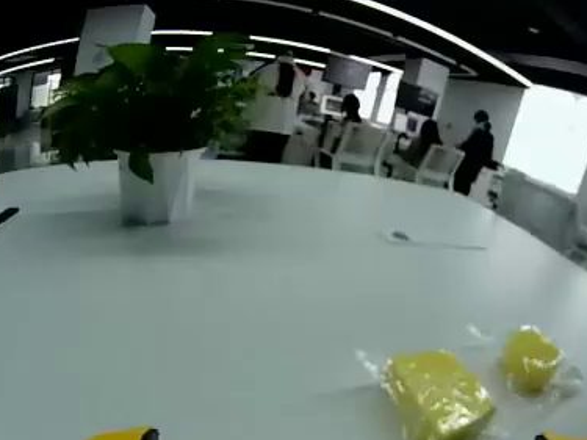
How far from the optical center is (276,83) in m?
2.59

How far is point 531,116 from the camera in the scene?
4402 mm

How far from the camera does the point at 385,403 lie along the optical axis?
252 millimetres

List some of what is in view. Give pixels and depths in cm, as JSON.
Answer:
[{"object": "potted plant", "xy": [157, 107], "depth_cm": 44.4}, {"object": "smaller block", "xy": [529, 359], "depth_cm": 26.6}, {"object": "bigger block", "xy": [437, 401], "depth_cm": 20.9}, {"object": "flat sheet", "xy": [432, 240], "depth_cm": 67.5}, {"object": "table", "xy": [223, 328], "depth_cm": 32.3}]

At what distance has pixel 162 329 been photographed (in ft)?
1.00

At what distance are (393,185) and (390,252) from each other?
0.63 metres

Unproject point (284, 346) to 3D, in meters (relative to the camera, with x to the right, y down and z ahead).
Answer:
(-0.011, 0.123, 0.310)

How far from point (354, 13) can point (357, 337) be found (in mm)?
5459

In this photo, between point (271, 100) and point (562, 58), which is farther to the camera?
point (562, 58)

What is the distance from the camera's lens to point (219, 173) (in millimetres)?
907

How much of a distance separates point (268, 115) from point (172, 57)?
2.29 meters

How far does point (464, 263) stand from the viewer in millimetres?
584

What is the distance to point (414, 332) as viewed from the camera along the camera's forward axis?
35.6cm

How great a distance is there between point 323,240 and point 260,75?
2388 mm

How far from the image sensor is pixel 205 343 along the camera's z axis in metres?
0.30

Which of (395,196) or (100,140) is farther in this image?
(395,196)

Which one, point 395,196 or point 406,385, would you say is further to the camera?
point 395,196

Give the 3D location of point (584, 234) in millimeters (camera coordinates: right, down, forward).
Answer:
(2066, -7, 1712)
